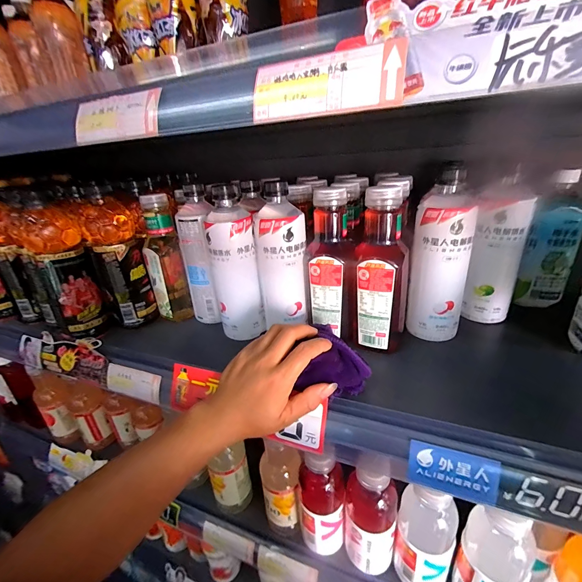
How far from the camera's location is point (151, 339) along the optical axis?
0.50 m

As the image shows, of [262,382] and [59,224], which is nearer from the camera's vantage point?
[262,382]

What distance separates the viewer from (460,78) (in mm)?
162

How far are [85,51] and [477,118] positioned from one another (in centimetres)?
61.5

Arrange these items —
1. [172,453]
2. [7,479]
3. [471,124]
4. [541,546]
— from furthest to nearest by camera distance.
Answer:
1. [7,479]
2. [471,124]
3. [541,546]
4. [172,453]

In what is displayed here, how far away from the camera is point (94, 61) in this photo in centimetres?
47.9

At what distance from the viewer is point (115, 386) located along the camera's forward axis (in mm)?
429

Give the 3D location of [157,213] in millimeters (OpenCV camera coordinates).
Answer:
(-208, -121, 474)

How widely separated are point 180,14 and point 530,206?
528 millimetres

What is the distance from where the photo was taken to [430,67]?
0.17 metres

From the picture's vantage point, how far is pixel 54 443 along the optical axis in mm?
662

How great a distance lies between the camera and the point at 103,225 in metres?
0.44

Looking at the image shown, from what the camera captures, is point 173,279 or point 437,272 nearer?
point 437,272

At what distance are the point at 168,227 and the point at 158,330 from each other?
17.1cm

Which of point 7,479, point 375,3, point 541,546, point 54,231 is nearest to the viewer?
point 375,3

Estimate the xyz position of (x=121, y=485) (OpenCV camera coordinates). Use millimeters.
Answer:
(-161, 185, 287)

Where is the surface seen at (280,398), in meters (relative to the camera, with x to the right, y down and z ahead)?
(-0.010, 0.105, 0.297)

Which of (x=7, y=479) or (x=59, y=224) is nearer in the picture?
(x=59, y=224)

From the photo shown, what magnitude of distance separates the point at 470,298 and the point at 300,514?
1.315 feet

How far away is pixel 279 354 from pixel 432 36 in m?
0.27

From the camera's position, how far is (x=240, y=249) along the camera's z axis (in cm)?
39.6

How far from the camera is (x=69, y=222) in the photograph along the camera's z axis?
43.9cm

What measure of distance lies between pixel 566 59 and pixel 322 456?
0.41m
